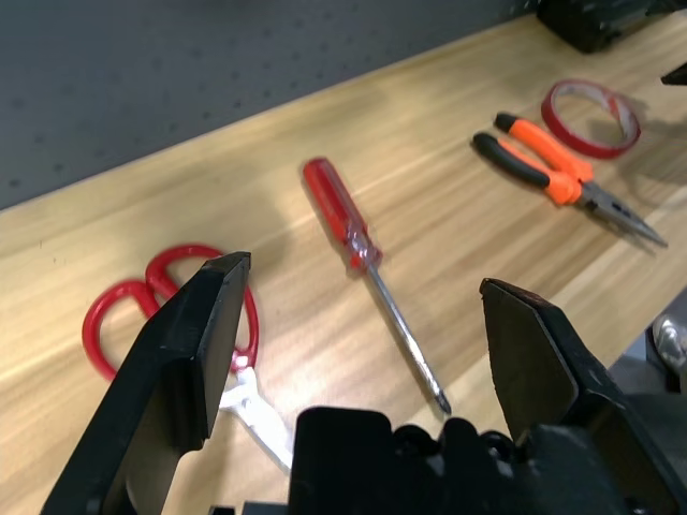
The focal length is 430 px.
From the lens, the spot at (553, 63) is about thirty-eight centimetres away.
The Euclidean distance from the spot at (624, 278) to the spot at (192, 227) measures twenty-eight centimetres.
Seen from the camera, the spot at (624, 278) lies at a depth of twenty-seven centimetres.
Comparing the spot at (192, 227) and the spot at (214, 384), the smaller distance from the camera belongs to the spot at (214, 384).
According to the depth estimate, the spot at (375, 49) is thirty-four centimetres from the camera.
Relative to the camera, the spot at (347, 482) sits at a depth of five centimetres.
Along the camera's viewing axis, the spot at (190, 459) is twenty-one centimetres out.
